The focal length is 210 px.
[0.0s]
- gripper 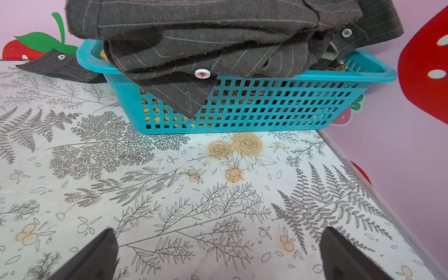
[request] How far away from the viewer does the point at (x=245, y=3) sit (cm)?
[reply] roughly 12.9 cm
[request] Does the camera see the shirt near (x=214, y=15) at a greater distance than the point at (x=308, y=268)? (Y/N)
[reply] N
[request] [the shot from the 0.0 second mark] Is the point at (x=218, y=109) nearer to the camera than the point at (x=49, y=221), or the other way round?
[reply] the point at (x=49, y=221)
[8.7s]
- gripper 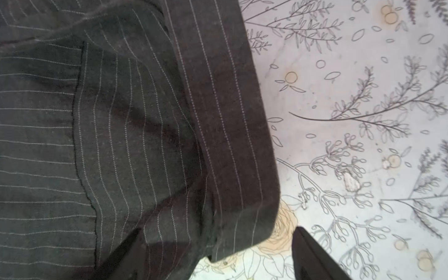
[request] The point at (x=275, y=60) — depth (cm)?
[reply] roughly 14.9 cm
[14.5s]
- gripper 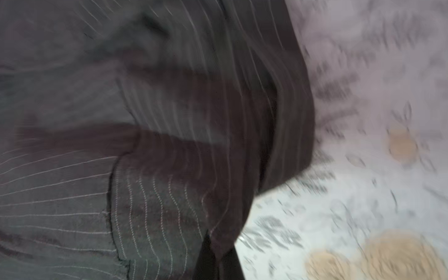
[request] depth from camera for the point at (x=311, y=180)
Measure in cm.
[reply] roughly 14.5 cm
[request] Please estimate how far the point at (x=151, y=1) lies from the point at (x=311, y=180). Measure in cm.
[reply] roughly 18.5 cm
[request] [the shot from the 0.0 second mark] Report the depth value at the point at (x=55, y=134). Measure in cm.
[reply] roughly 24.6 cm
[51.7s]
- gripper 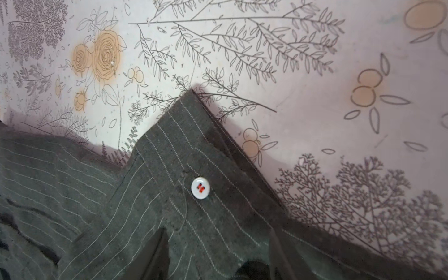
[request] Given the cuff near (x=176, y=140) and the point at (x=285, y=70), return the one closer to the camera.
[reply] the point at (x=285, y=70)
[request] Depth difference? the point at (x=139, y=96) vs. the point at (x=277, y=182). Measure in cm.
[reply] roughly 4.5 cm
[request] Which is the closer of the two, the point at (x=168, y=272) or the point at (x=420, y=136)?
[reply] the point at (x=420, y=136)
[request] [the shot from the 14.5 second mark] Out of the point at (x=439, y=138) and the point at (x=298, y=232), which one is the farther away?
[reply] the point at (x=298, y=232)
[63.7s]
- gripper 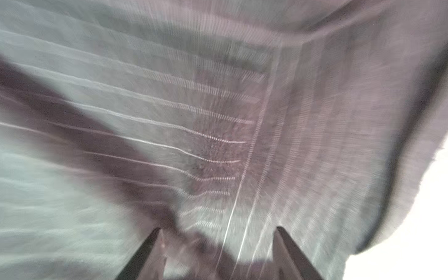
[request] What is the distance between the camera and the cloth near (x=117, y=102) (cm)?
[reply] roughly 11.1 cm
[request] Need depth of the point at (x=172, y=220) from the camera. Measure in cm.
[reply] roughly 13.8 cm
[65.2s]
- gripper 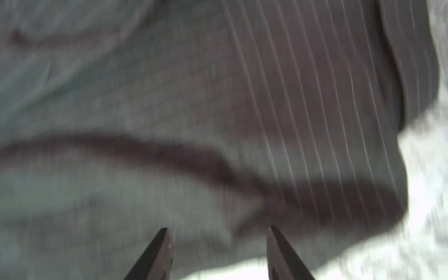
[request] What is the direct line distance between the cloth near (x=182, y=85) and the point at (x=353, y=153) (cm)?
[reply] roughly 14.7 cm
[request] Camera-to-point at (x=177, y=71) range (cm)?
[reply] roughly 16.2 cm
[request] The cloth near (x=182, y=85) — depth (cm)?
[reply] roughly 16.4 cm
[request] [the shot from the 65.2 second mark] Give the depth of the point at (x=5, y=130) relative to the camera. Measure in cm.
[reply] roughly 16.9 cm
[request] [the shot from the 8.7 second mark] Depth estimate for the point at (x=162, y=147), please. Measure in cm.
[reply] roughly 15.0 cm
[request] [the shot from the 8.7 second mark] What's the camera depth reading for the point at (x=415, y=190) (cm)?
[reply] roughly 15.2 cm
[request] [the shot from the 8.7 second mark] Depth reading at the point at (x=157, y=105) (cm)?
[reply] roughly 14.8 cm
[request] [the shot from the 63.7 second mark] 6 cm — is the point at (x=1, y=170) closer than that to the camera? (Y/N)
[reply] N
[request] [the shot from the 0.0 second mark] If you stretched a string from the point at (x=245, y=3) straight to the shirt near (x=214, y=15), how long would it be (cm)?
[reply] roughly 2.2 cm
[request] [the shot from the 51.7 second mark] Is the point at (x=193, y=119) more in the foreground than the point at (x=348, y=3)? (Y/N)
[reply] N
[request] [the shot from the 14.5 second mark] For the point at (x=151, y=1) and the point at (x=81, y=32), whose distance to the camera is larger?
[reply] the point at (x=81, y=32)
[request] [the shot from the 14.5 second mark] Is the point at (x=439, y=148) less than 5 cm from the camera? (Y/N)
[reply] N
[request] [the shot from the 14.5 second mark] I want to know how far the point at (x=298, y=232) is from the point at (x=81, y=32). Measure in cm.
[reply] roughly 27.1 cm
